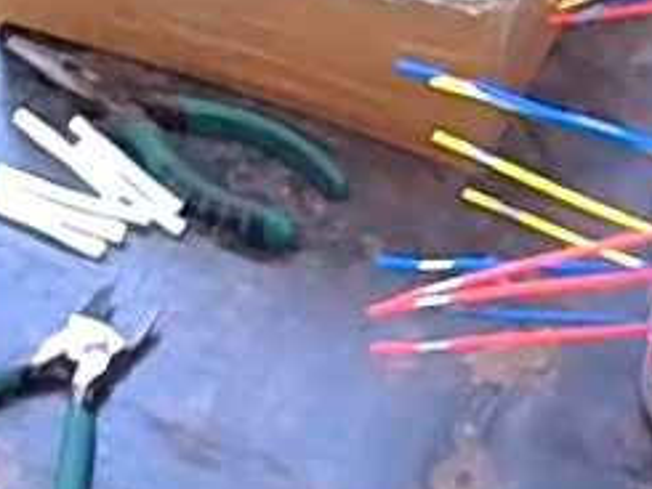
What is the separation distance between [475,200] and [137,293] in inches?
5.21

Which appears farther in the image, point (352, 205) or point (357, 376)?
point (352, 205)

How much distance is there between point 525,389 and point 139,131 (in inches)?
7.28

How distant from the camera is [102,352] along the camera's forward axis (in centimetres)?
53.8

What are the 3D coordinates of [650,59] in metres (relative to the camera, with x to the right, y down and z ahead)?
(0.139, -0.079, 0.662)

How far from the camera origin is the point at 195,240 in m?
0.591

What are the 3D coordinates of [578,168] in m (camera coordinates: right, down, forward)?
(0.101, -0.030, 0.615)

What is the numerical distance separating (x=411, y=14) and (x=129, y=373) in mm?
166

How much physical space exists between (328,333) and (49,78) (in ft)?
0.583

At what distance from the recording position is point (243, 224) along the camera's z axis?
0.582 m

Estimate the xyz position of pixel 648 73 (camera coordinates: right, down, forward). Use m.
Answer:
(0.137, -0.073, 0.659)

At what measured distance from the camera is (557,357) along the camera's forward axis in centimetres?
55.0

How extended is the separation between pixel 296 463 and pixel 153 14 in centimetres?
20.3

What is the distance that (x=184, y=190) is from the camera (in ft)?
1.942

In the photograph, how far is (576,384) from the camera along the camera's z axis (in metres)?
0.543

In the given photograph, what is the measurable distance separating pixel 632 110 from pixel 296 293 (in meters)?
0.176

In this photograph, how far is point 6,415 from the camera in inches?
21.12

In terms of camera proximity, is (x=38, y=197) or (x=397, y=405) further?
(x=38, y=197)

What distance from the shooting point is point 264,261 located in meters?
0.582

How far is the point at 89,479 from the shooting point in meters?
0.517
